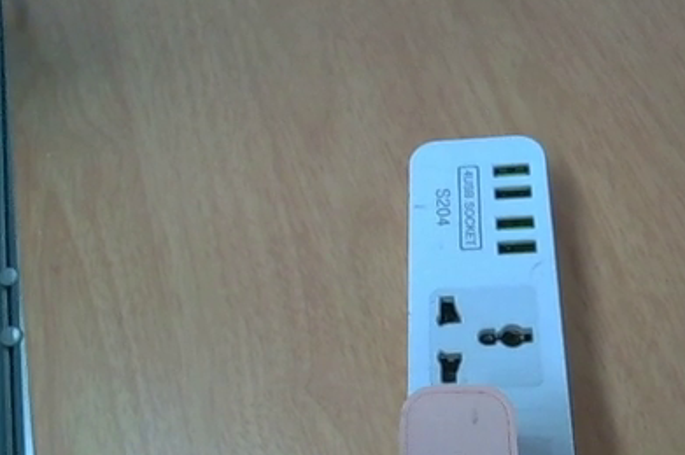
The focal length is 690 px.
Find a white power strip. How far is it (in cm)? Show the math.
Position in the image: (486, 307)
Edges: (409, 377), (566, 377)
Size in the image = 566 − 409 = 157 px
Real size ≈ 4.8 cm
Depth = focal length × real size / size in the image = 690 × 4.8 / 157 = 21.1 cm
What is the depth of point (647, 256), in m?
0.26
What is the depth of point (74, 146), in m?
0.31
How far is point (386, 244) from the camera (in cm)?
27.1
